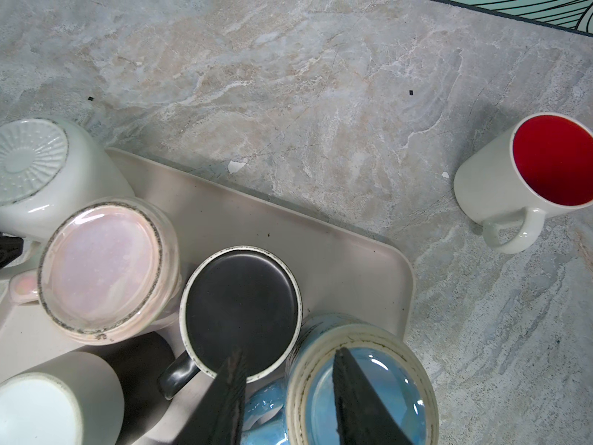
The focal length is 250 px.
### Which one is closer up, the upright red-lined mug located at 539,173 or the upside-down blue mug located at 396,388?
The upside-down blue mug

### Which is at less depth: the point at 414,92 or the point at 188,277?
The point at 188,277

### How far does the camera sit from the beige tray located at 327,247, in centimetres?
27.8cm

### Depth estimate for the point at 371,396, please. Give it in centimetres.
7.2cm

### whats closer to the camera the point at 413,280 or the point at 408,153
The point at 413,280

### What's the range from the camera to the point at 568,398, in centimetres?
26.1cm

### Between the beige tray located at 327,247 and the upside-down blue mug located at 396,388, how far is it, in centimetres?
15.0cm

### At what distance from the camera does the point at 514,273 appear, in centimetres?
28.8cm

